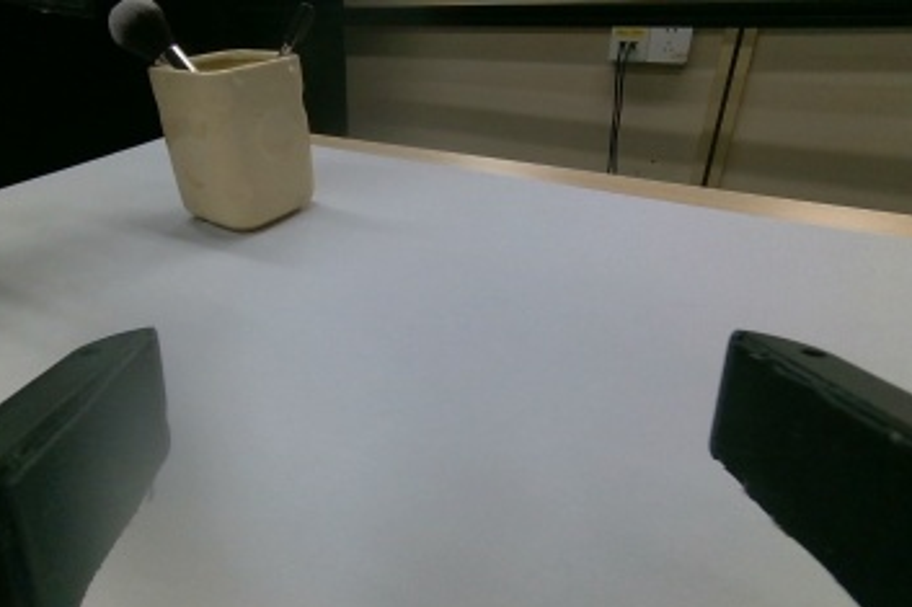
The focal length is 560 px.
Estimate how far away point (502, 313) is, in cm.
29.0
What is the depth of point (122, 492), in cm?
7.5
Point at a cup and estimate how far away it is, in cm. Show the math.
Position in the image: (233, 117)
Endpoints: (168, 152), (305, 129)
Span in pixels = √((305 - 168)² + (152 - 129)²) = 139 px
Actual span ≈ 9.6 cm
Depth = focal length × actual span / span in pixels = 560 × 9.6 / 139 = 38.7 cm
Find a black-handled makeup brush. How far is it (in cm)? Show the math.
Position in the image: (130, 29)
Endpoints: (132, 51), (170, 29)
Span in pixels = √((170 - 132)² + (51 - 29)²) = 44 px
Actual span ≈ 2.8 cm
Depth = focal length × actual span / span in pixels = 560 × 2.8 / 44 = 35.6 cm
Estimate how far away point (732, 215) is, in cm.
37.2
